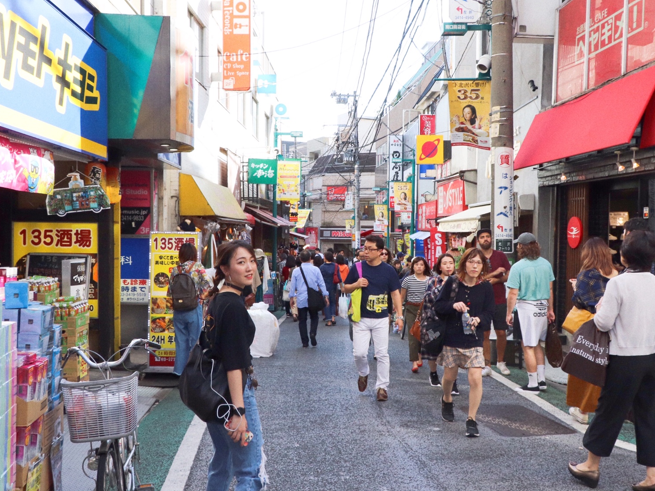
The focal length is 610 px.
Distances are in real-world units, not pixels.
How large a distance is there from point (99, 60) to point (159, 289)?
344 centimetres

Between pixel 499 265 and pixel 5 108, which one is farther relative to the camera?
pixel 499 265

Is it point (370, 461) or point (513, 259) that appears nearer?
point (370, 461)

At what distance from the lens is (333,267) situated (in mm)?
14846

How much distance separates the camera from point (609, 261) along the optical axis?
5.91 m

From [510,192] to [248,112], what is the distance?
16815mm

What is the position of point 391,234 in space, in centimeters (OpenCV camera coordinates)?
(421, -73, 3998)

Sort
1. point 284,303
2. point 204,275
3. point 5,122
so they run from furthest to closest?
1. point 284,303
2. point 204,275
3. point 5,122

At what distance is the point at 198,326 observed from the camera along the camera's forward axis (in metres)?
8.22

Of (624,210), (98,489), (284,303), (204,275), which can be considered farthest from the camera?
(284,303)

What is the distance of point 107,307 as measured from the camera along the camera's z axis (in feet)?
31.6

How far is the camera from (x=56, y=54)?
7.58 metres

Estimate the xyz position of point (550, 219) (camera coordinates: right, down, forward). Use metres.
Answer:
(4.46, -0.51, 12.13)

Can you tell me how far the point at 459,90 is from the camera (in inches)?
512

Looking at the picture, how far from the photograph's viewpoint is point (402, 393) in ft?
25.2

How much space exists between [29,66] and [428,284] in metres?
5.30

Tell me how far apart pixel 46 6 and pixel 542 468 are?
7.27 m

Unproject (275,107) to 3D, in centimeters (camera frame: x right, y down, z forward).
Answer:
(-282, -756, 3346)

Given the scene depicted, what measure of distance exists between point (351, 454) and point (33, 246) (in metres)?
6.27

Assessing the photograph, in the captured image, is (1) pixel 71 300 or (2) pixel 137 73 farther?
(2) pixel 137 73

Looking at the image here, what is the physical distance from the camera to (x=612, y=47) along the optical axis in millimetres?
9672

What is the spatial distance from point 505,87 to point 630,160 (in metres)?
2.14

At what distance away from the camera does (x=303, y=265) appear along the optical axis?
12.7 meters
